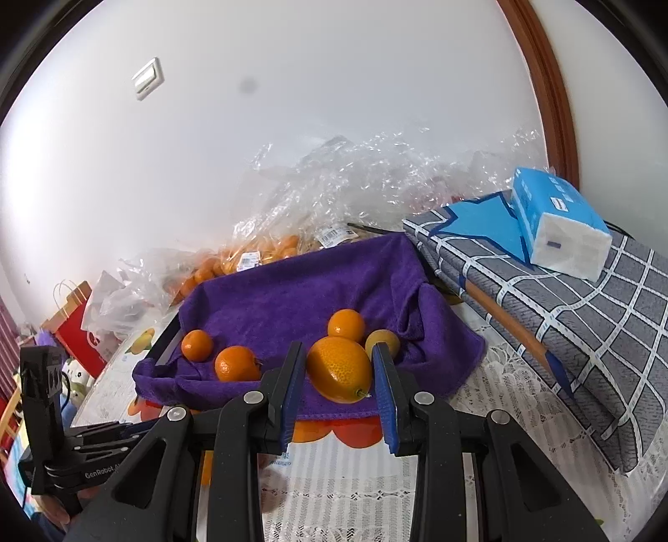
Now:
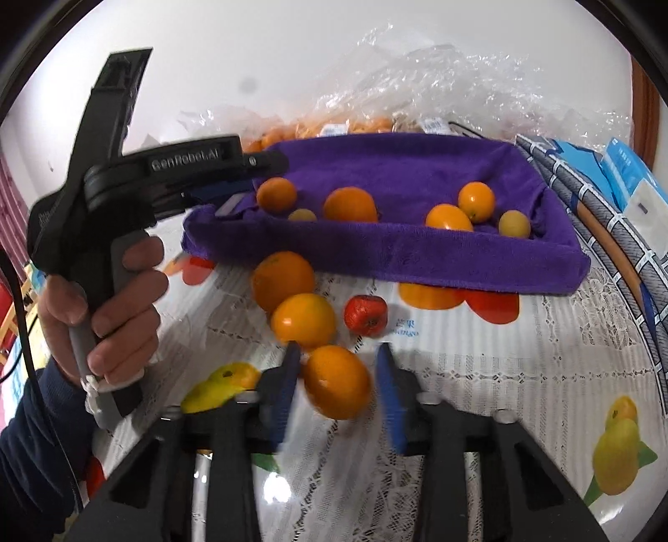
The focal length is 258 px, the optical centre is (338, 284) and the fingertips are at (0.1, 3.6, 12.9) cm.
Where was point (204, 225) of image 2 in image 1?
[146, 380]
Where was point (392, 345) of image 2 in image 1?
[270, 473]
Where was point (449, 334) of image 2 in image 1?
[316, 462]
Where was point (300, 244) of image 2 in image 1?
[204, 400]
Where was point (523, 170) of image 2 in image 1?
[407, 264]
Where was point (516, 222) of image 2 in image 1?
[378, 343]
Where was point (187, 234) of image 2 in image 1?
[137, 384]
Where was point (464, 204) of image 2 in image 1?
[333, 335]
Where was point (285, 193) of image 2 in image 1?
[201, 344]
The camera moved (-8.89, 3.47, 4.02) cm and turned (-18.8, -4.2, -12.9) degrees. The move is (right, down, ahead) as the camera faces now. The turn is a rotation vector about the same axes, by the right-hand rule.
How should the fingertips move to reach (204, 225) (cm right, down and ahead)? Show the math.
Match in image 1: (146, 380)
Lens distortion: too large to triangulate
Depth ≈ 19.9 cm
Right of the camera ≈ -11.8 cm
Down from the camera ≈ -5.1 cm
Offset = (right, down, depth) - fingertips = (-11.8, -5.1, 19.9) - (0.1, 3.6, 12.9) = (-11.9, -8.7, 7.0) cm
Between the fingers? no
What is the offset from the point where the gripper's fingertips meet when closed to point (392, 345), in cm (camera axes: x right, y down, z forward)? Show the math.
Match in image 1: (270, 473)
Lens distortion: too large to triangulate
Depth ≈ 14.0 cm
Right of the camera = (x - centre x) * depth / focal length = (392 - 338) * 14.0 / 258 = 2.9 cm
Down from the camera = (y - centre y) * depth / focal length = (345 - 284) * 14.0 / 258 = 3.3 cm
Offset = (right, down, depth) - fingertips = (2.9, 3.3, 14.0) - (0.1, 3.6, 12.9) = (2.8, -0.3, 1.1) cm
Between the fingers? maybe
